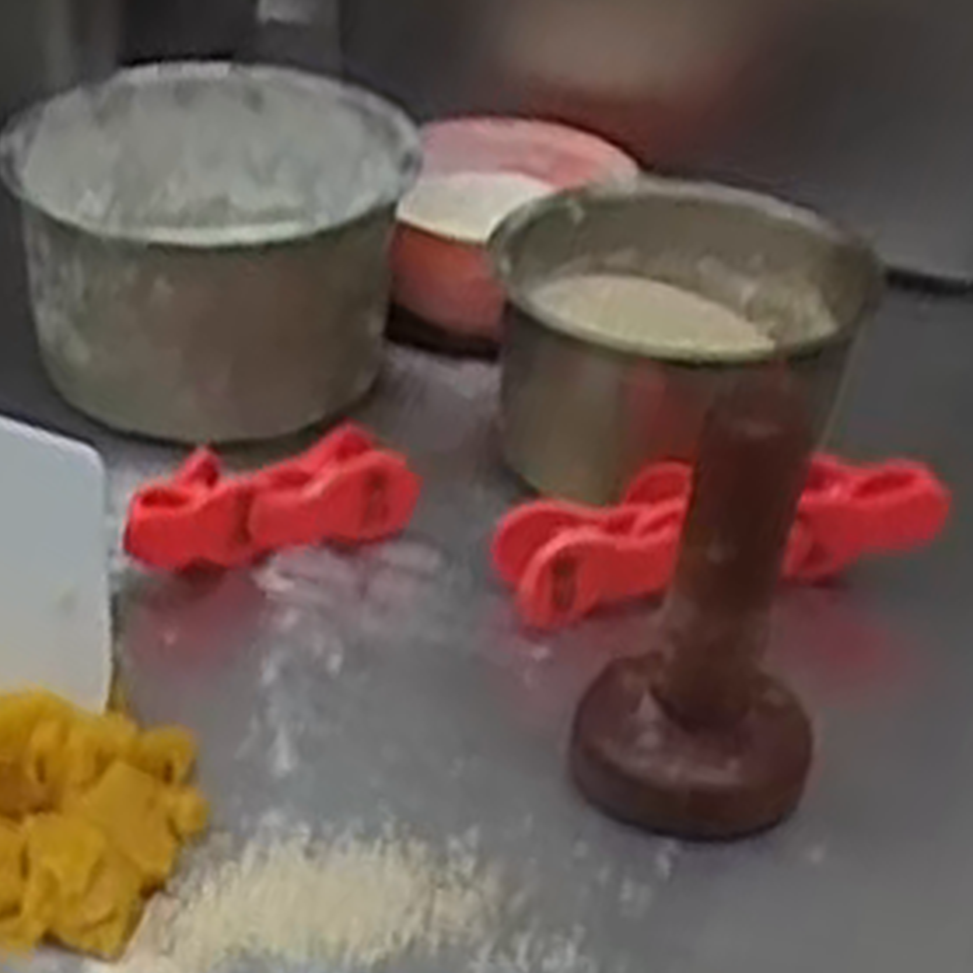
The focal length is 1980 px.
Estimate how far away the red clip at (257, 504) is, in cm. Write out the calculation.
Endpoints: (122, 530), (417, 478)
True size ≈ 10.2 cm
Apparent size = sqrt((417 - 122)^2 + (530 - 478)^2) = 300 px
Depth = focal length * true size / apparent size = 1980 * 10.2 / 300 = 67.3 cm
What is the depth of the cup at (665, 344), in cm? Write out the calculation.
Endpoints: (499, 288), (882, 288)
True size ≈ 13.8 cm
Apparent size = 882 - 499 = 383 px
Depth = focal length * true size / apparent size = 1980 * 13.8 / 383 = 71.3 cm
